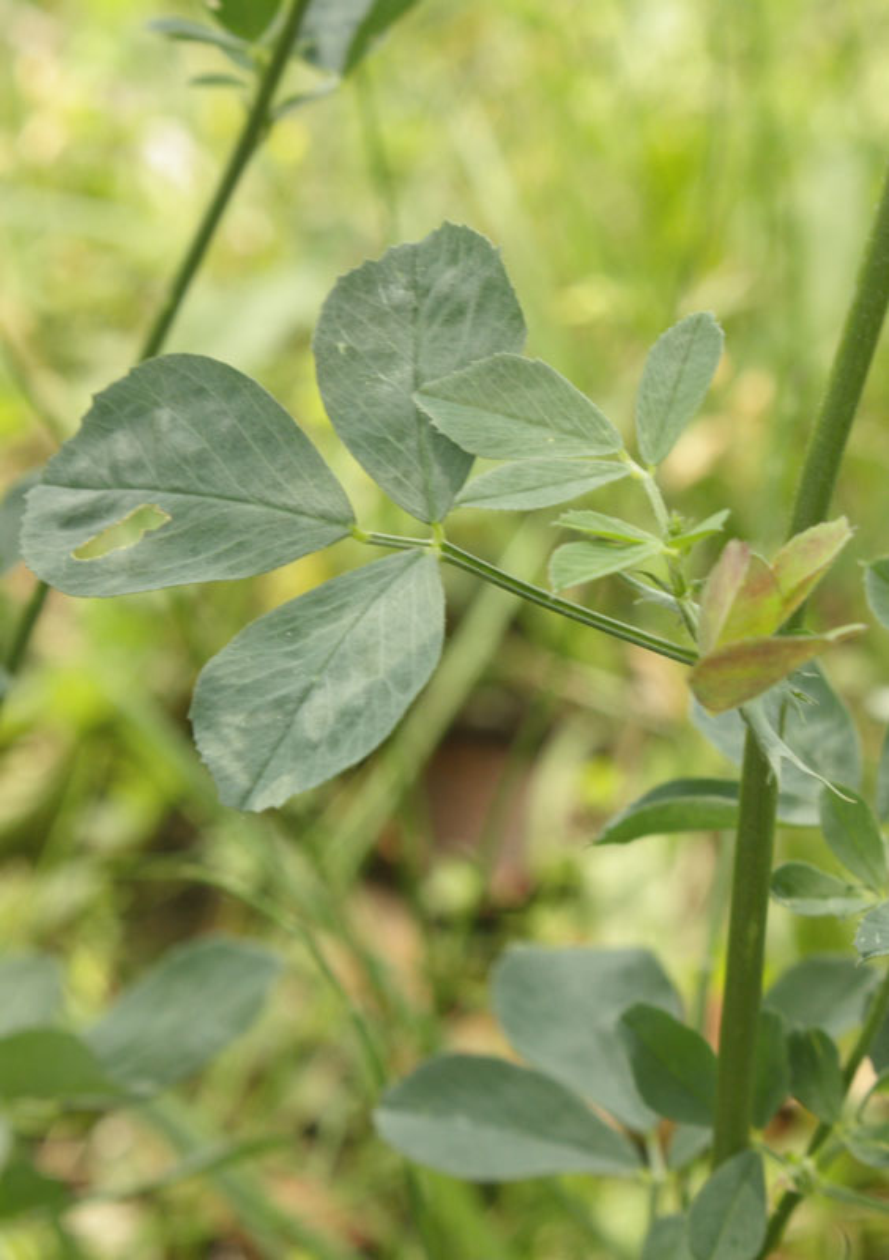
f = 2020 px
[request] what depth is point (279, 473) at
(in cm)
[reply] 15.7
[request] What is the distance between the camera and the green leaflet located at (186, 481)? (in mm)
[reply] 154
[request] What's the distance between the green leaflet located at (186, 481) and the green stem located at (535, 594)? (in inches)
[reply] 1.2
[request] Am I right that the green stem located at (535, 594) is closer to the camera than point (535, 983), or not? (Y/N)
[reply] Y
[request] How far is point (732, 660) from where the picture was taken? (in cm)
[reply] 12.7
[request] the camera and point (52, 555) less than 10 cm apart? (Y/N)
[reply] N
